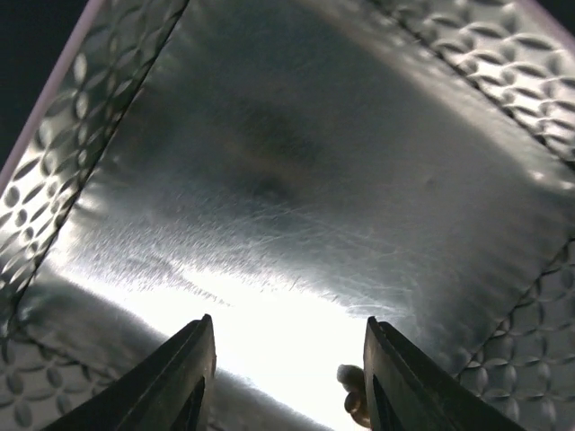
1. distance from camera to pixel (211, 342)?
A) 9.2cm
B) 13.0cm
A)
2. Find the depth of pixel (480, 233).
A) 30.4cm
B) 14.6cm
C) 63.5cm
B)
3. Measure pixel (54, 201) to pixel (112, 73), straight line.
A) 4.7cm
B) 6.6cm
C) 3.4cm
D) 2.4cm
A)
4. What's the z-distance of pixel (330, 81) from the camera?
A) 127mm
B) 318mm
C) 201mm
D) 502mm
A)
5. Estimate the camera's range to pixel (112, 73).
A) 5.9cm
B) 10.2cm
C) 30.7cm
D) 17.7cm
B)
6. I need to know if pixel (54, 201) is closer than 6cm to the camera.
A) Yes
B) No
B)
